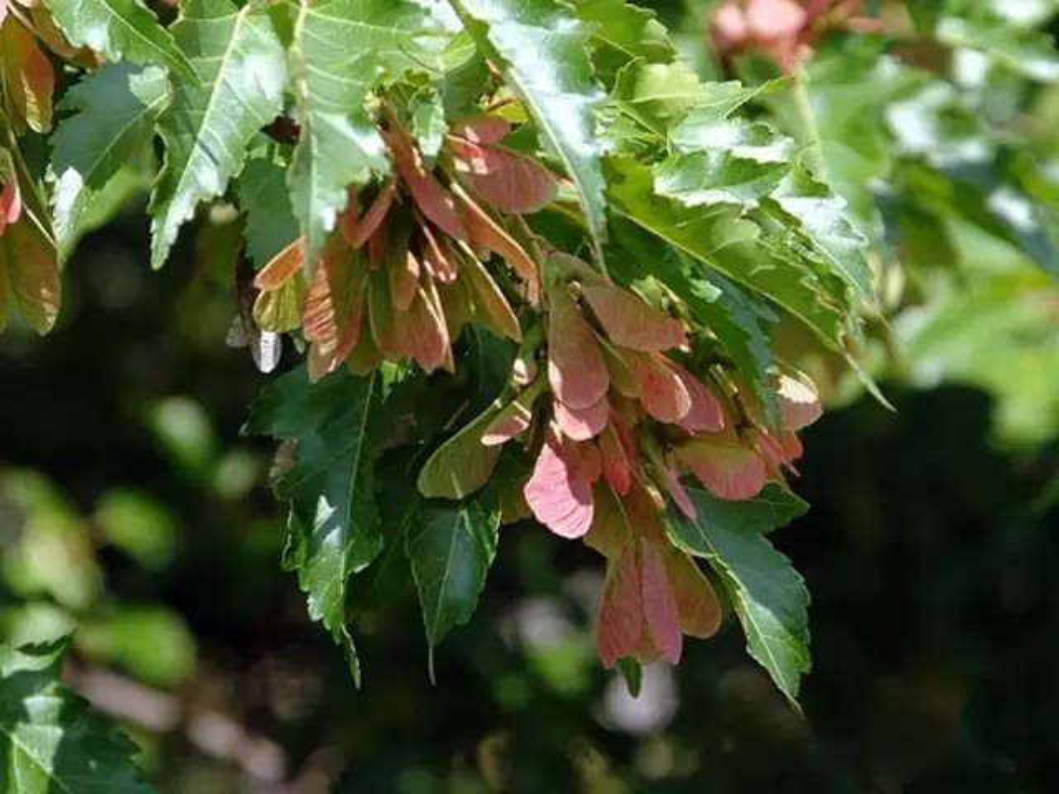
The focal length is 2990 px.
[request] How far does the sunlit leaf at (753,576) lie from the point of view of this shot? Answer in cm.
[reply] 53.5 cm
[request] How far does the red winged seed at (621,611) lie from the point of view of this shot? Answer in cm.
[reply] 52.8 cm
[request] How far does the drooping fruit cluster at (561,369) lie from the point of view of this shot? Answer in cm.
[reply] 50.8 cm
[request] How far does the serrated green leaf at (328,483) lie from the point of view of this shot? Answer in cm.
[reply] 54.6 cm
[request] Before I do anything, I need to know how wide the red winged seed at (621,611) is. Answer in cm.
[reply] 0.8 cm
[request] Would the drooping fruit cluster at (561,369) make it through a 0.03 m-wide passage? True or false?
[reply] false
